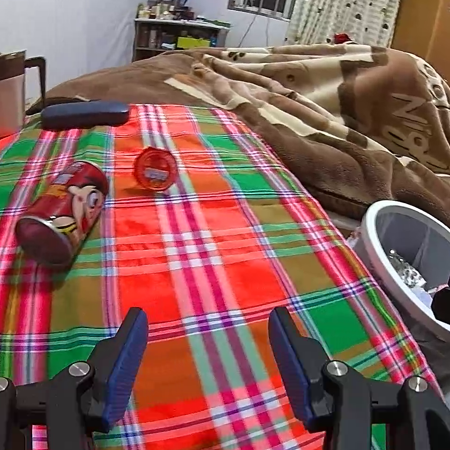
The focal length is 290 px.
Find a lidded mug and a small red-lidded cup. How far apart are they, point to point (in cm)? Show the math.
Lidded mug: pixel (1, 94), depth ≈ 30.7 cm
Small red-lidded cup: pixel (154, 169), depth ≈ 28.0 cm
Gap in the image plane ≈ 29.9 cm
Depth gap = 30.7 - 28.0 = 2.7 cm
Distance = sqrt(gap in the image plane^2 + depth gap^2) = sqrt(29.9^2 + 2.7^2) = 30.0 cm
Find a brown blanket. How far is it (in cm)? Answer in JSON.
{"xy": [354, 121], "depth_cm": 83.0}
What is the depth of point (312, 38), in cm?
192.9
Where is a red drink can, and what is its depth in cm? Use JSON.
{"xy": [59, 217], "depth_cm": 17.9}
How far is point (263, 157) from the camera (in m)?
0.389
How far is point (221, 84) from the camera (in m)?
0.757
